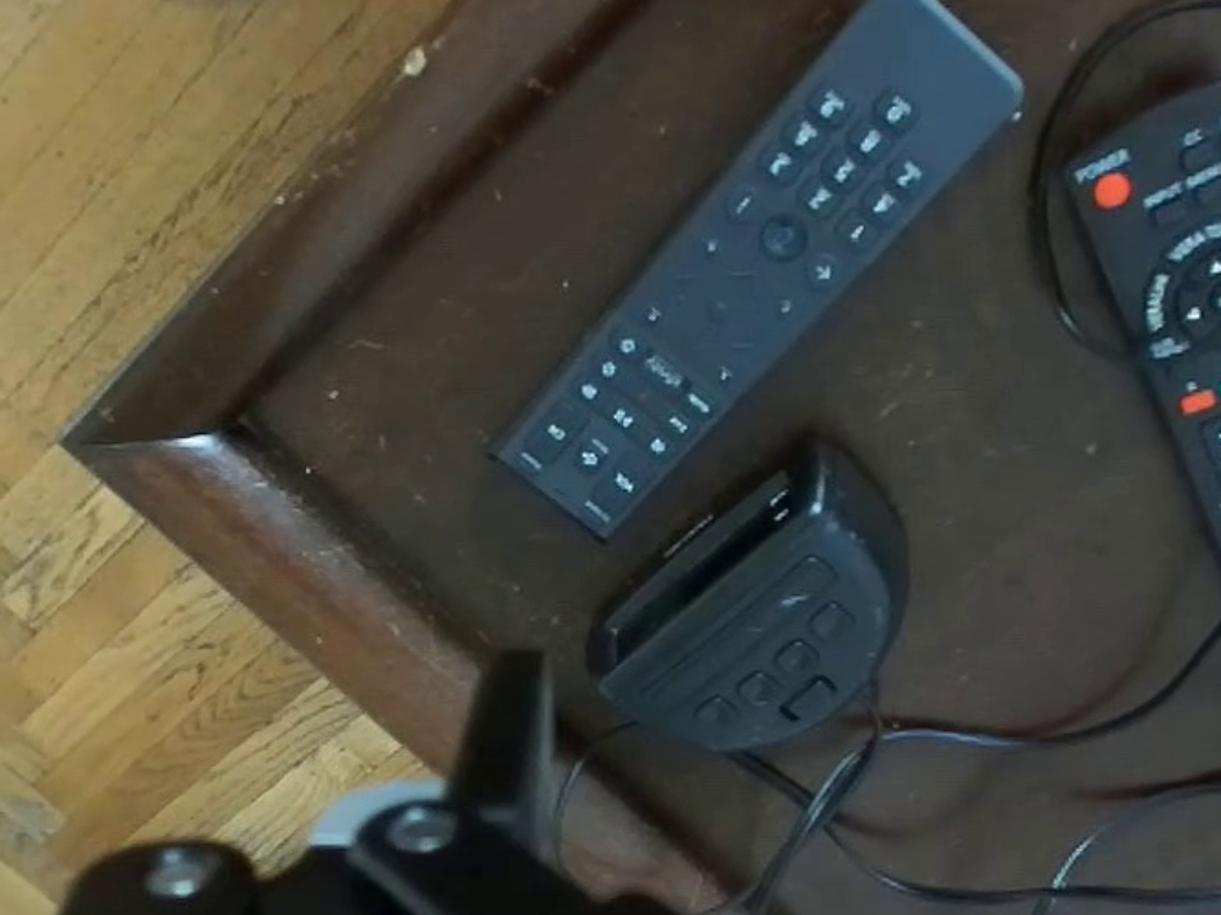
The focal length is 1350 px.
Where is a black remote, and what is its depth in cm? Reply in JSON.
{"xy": [908, 96], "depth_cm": 33.1}
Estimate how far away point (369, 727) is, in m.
1.330
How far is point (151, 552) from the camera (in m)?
1.265
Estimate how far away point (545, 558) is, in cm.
42.9
